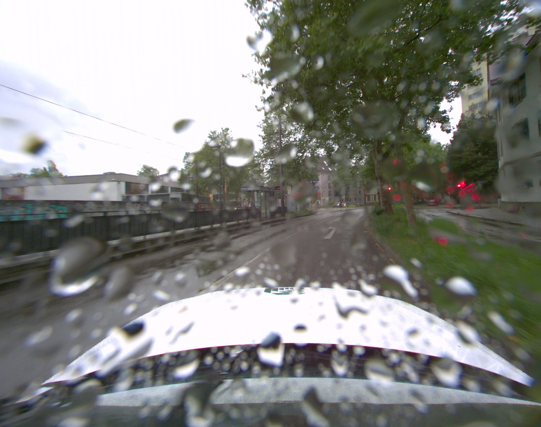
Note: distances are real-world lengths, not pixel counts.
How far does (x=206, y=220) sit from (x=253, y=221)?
5191 mm

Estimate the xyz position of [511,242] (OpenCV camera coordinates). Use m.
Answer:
(5.48, 0.65, 5.36)

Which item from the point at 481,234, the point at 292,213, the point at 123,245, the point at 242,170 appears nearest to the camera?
the point at 481,234

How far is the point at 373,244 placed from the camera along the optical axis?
724 cm

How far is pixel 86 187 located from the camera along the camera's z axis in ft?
86.1

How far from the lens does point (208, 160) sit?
48.6m

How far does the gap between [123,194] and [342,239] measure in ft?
82.0

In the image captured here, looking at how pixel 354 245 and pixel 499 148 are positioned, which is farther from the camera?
pixel 354 245

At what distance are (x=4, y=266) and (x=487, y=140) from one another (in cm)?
832

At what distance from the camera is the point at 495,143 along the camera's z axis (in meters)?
2.64

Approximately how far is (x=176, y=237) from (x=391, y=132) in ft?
29.1

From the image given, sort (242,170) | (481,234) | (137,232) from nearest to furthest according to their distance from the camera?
(481,234) < (137,232) < (242,170)

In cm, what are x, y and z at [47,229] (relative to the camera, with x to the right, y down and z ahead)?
(-512, 35, 589)

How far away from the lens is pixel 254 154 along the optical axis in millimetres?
33373

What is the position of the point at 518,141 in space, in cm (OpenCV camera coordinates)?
(283, -81, 261)

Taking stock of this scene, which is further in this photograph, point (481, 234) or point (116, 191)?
point (116, 191)

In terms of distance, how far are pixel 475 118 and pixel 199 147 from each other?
5327 centimetres

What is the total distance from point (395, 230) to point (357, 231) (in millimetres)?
2946

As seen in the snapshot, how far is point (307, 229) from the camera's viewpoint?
12049 millimetres

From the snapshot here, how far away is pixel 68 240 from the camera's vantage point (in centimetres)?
636

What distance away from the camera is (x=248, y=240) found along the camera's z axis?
913 centimetres

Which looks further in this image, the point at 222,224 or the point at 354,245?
the point at 222,224

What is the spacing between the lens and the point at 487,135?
8.85ft
